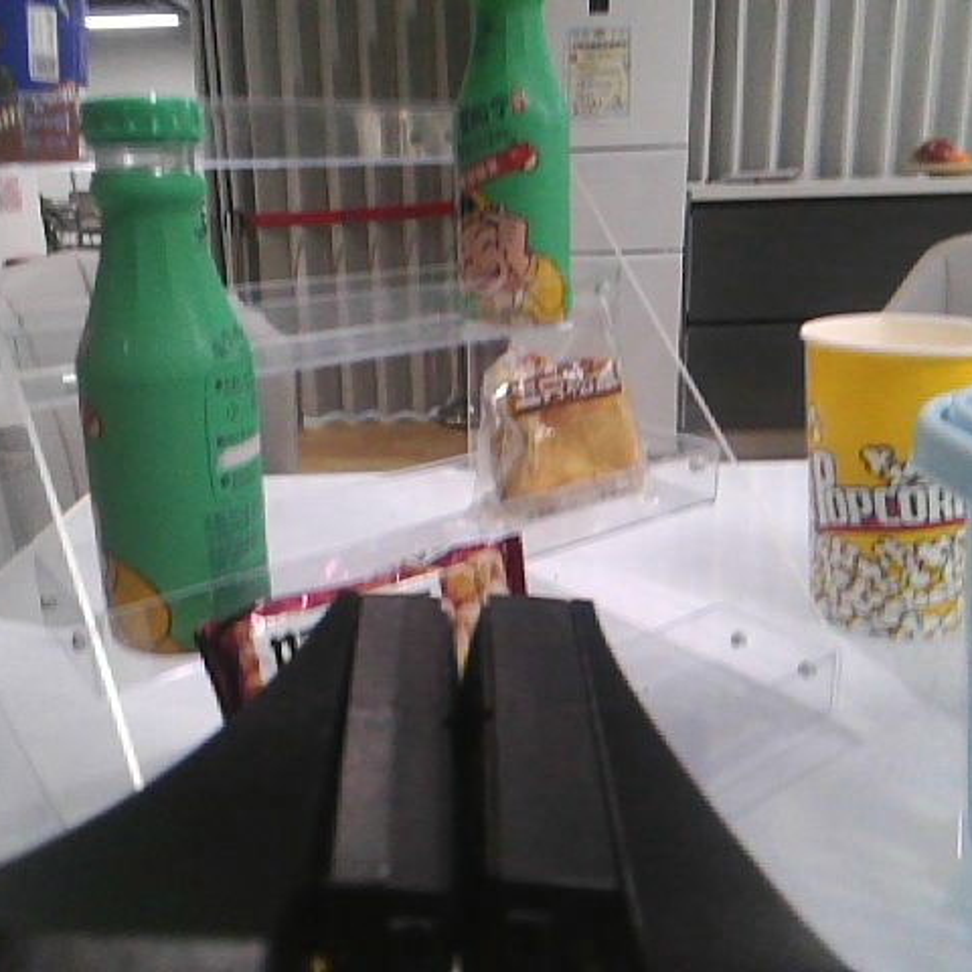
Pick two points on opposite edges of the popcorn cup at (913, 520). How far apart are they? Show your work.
True size ≈ 20.0 cm
Endpoints: (913, 314), (913, 636)
Size in pixels = 636 − 314 = 322 px
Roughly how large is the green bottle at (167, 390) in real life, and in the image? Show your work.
True size ≈ 20.0 cm
Endpoints: (142, 99), (190, 649)
Size in pixels = √((190 − 142)² + (649 − 99)²) = 552 px
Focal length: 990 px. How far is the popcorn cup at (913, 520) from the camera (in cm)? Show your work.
Depth = focal length × true size / size in pixels = 990 × 20.0 / 322 = 61.5 cm
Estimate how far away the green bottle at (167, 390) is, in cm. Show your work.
Depth = focal length × true size / size in pixels = 990 × 20.0 / 552 = 35.9 cm
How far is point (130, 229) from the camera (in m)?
0.360
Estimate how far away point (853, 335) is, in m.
0.613
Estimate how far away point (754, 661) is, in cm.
57.4
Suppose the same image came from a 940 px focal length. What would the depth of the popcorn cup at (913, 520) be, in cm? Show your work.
Depth = focal length × true size / size in pixels = 940 × 20.0 / 322 = 58.4 cm
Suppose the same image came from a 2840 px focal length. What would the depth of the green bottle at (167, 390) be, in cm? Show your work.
Depth = focal length × true size / size in pixels = 2840 × 20.0 / 552 = 102.9 cm
